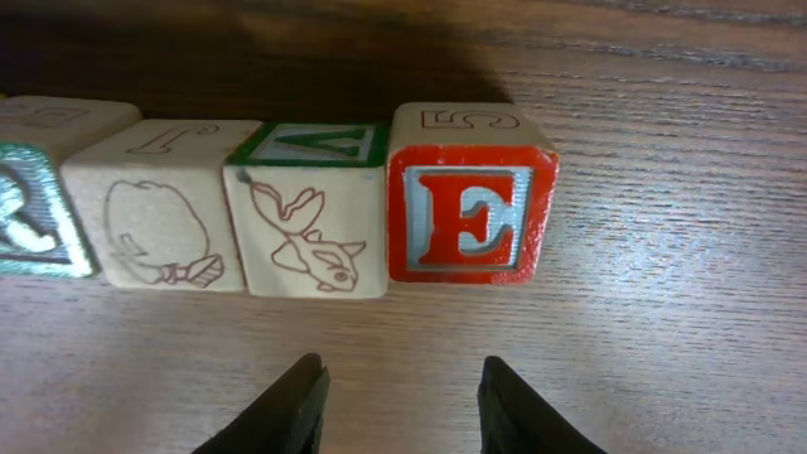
- From the camera's view, which side of the green block seen at (x=286, y=144) faces away from the red-marked block seen at (x=472, y=169), right or left, so a sideways reach there won't hit the red-marked block seen at (x=472, y=169)?
- left
- If the tan block seen at (x=52, y=126) is handed over to where the red-marked block seen at (x=472, y=169) sits, which way does it travel in the image, right or left?
- right
- An instruction says 'move ___ from the green block seen at (x=286, y=144) to reach the tan block seen at (x=52, y=126)' in the camera's view. Which word would make it wrong, right or left?
- right
